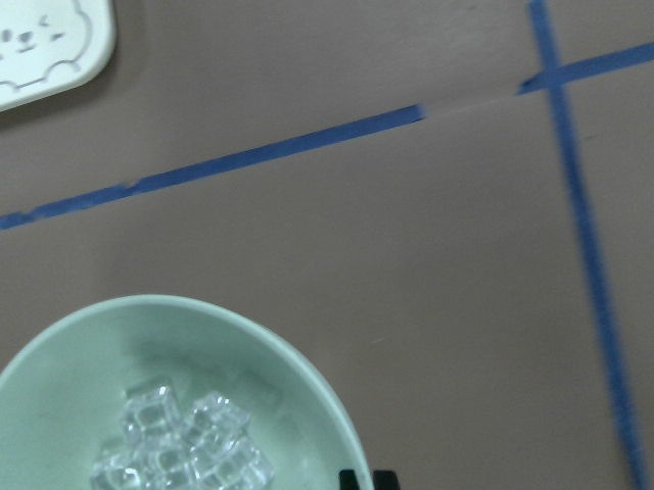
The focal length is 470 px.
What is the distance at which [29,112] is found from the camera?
332 millimetres

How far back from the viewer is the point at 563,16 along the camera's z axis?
0.869 ft

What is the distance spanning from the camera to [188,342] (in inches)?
8.06

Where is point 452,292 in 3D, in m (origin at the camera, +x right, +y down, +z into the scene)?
(0.070, 0.028, 0.268)

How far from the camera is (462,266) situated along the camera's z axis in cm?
26.8

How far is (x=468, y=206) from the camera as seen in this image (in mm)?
269

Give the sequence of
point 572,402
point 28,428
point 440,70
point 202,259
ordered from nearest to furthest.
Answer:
1. point 28,428
2. point 572,402
3. point 440,70
4. point 202,259

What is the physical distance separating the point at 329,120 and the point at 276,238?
79 millimetres

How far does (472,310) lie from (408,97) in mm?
130

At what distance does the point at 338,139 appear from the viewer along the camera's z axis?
0.29m

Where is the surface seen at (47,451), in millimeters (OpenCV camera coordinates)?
(-116, 86, 194)

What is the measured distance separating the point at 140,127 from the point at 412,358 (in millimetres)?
228

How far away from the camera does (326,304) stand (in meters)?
0.28

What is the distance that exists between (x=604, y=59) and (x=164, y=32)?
0.27m

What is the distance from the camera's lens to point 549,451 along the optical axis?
0.832 feet

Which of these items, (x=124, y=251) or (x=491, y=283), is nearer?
(x=491, y=283)

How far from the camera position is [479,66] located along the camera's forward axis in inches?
10.72

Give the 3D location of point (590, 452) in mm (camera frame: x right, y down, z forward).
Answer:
(139, 111, 250)

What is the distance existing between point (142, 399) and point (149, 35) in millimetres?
239

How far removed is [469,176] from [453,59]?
6.9cm

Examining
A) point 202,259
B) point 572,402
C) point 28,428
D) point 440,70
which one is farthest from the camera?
point 202,259

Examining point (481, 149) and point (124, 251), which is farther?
point (124, 251)

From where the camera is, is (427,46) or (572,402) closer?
(572,402)
